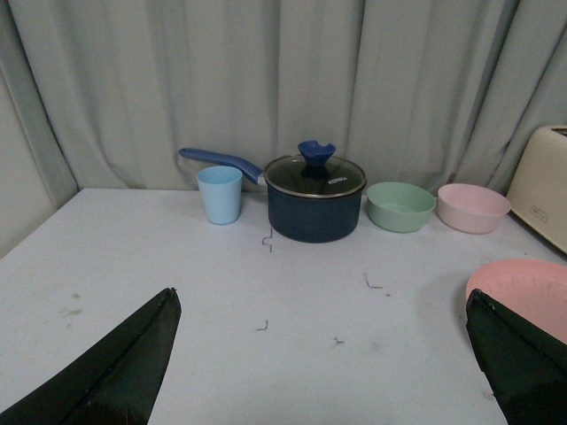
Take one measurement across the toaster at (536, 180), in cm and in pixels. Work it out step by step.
Actual span ~ 17.7 cm
Edge pixels: (536, 129), (536, 232)
Span in pixels = 232 - 129 = 103 px
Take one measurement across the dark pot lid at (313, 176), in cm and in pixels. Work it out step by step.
Actual span ~ 16.5 cm
Edge pixels: (264, 174), (365, 179)
Span in pixels = sqrt((365 - 264)**2 + (179 - 174)**2) = 101 px
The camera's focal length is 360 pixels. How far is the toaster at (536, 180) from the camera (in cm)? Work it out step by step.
Depth = focal length * actual span / span in pixels = 360 * 17.7 / 103 = 61.9 cm
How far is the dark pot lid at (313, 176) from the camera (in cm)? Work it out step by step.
Depth = focal length * actual span / span in pixels = 360 * 16.5 / 101 = 58.8 cm
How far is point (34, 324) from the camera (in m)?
0.429
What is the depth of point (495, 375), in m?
0.087
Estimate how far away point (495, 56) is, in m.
0.566
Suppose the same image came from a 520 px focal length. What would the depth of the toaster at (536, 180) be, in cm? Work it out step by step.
Depth = focal length * actual span / span in pixels = 520 * 17.7 / 103 = 89.4 cm
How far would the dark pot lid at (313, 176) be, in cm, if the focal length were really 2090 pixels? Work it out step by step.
Depth = focal length * actual span / span in pixels = 2090 * 16.5 / 101 = 341.4 cm
